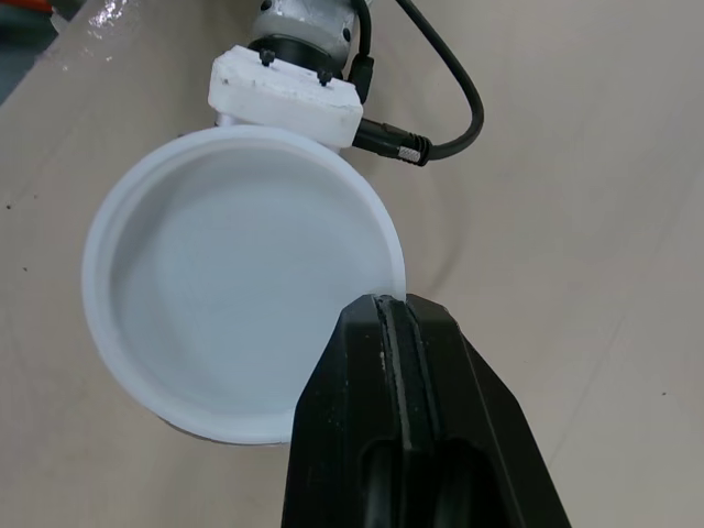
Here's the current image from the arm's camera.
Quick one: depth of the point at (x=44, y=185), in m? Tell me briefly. The point at (x=44, y=185) has a depth from the camera of 0.213 meters.
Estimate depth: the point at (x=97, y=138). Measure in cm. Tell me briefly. From the lens, the point at (x=97, y=138) is about 22.0 centimeters away.
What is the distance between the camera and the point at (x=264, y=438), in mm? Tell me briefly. The camera is separated from the point at (x=264, y=438) by 95 millimeters.
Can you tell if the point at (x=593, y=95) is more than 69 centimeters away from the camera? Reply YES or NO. NO
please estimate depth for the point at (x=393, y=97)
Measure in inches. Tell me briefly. The distance from the camera to the point at (x=393, y=97) is 10.0 inches.
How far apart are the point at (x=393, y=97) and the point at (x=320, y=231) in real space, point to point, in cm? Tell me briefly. From the point at (x=393, y=97) to the point at (x=320, y=231) it is 17.8 centimeters.
